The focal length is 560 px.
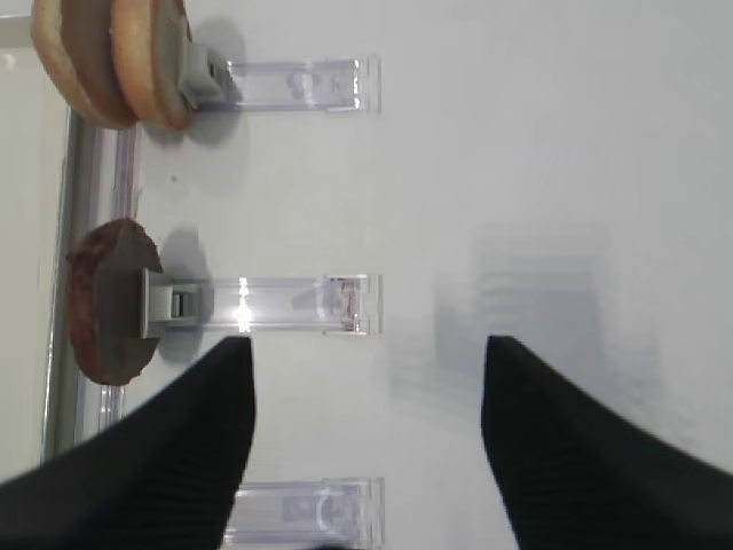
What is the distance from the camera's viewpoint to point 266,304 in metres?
0.363

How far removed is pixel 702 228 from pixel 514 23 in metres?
0.183

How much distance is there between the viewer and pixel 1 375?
361 millimetres

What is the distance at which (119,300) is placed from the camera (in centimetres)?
29.8

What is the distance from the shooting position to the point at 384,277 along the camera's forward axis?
364 mm

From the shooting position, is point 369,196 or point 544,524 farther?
point 369,196

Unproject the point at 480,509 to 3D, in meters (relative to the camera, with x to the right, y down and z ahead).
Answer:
(0.068, 0.155, 0.346)

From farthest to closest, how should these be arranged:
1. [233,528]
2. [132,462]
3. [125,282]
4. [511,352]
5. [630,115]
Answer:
[630,115] → [233,528] → [125,282] → [511,352] → [132,462]

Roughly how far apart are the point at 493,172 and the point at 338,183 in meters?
0.103

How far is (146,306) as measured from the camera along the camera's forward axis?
31.7cm

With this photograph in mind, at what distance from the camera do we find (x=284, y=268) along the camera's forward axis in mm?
366

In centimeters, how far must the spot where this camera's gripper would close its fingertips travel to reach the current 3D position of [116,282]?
21.9

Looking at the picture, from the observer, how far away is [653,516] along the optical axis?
2.26 inches

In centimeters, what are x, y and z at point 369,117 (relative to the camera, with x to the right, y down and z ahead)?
(0.0, -9.4, 37.7)

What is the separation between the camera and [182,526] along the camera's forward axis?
8.0 centimetres

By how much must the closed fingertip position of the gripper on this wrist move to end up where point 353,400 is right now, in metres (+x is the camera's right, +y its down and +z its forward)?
(-0.010, 0.066, 0.232)

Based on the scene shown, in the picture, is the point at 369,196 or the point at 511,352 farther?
the point at 369,196

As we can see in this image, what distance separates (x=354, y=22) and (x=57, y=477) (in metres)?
0.371

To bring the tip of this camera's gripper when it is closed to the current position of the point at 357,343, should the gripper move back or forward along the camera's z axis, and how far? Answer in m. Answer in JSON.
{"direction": "forward", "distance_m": 0.237}

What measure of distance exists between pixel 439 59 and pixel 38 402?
344 mm

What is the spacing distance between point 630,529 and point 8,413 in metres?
0.400

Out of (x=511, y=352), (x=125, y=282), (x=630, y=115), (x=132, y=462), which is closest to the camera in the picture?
(x=132, y=462)

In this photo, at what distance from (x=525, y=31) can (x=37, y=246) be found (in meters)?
0.356

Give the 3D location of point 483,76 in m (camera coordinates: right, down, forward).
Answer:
(0.077, -0.122, 0.379)

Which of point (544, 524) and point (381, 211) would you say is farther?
point (381, 211)

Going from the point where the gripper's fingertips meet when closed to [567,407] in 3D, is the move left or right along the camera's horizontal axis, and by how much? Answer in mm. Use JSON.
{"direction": "right", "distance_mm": 31}

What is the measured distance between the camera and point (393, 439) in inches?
13.84
